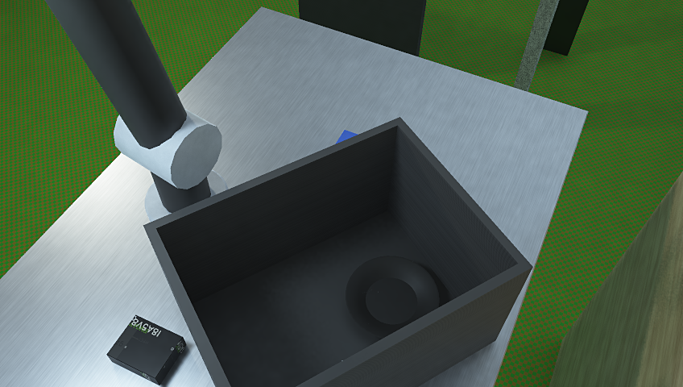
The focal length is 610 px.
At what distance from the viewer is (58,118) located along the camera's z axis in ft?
8.098

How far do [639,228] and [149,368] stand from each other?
73.83 inches

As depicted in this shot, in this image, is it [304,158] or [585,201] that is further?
[585,201]

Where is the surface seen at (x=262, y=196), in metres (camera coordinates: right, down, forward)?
(-0.112, 0.004, 0.852)

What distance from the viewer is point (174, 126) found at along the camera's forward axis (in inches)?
34.06

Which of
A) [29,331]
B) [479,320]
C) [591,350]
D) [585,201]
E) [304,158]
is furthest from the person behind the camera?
[585,201]

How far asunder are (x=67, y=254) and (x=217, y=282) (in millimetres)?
274

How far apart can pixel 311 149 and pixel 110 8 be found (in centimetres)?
54.2

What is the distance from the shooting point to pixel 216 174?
1.078 metres

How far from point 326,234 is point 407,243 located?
0.454ft

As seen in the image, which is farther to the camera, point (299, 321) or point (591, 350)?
point (591, 350)

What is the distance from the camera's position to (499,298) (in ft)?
2.552

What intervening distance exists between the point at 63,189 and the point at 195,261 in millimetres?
1600

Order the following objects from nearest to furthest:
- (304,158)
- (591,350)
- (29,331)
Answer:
1. (304,158)
2. (29,331)
3. (591,350)

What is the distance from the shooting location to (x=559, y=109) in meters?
1.238

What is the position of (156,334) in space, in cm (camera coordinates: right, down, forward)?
(-27.4, 20.9, 89.7)

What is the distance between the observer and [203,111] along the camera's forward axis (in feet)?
4.011

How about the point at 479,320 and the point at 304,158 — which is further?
the point at 304,158

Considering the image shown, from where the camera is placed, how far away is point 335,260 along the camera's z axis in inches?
39.71

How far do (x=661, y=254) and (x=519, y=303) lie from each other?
15.21 inches

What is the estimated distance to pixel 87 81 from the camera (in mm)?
2605

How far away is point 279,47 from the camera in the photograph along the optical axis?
1.348m

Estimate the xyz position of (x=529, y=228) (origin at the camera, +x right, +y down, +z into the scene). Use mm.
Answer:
(328, 61, 1056)
